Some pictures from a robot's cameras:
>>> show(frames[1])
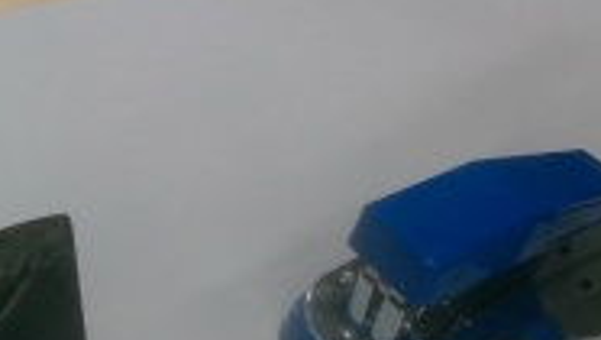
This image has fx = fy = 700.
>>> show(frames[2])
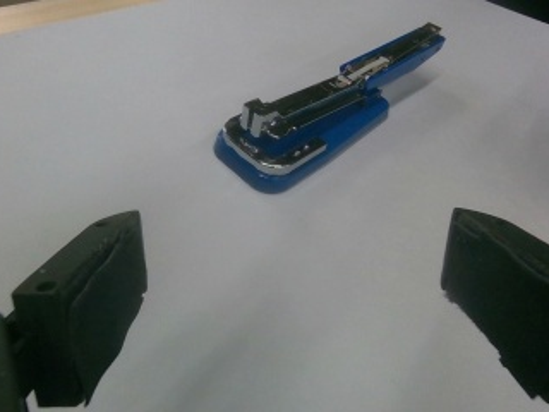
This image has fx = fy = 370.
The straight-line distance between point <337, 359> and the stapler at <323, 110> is 14.9 cm.
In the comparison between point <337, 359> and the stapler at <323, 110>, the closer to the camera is point <337, 359>.
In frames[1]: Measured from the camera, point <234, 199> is 24.3 cm away.
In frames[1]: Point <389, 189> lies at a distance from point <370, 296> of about 9.4 cm.
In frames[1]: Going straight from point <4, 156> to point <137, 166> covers 4.5 cm.
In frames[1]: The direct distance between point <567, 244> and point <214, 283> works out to 10.2 cm.
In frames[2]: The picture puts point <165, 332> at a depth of 15.6 cm.
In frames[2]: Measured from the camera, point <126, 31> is 31.8 cm away.
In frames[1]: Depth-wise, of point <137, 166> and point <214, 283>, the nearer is point <214, 283>.
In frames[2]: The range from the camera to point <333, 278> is 18.6 cm.
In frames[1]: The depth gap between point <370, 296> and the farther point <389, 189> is 9.0 cm.
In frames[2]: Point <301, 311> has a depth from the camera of 17.2 cm.
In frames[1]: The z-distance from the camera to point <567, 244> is 18.7 cm.
